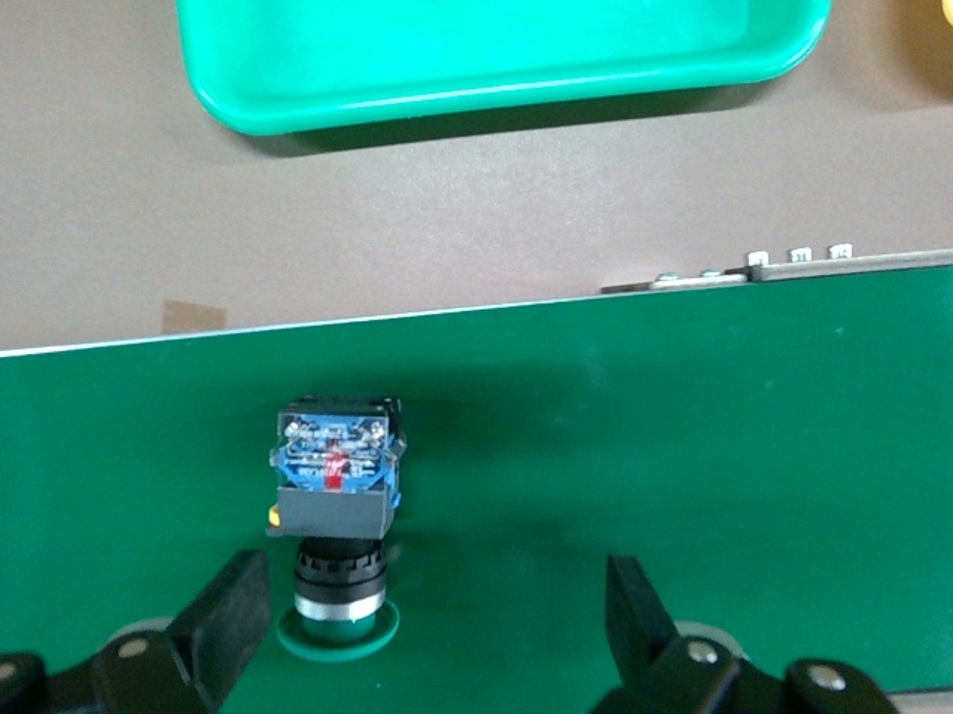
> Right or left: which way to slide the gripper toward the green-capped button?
left
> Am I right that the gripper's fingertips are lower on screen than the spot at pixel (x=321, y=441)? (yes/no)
yes
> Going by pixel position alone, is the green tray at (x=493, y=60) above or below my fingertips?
above
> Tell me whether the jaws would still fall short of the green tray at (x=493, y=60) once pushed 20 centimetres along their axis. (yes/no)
no
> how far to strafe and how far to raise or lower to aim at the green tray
right 1.7 centimetres; up 17.8 centimetres
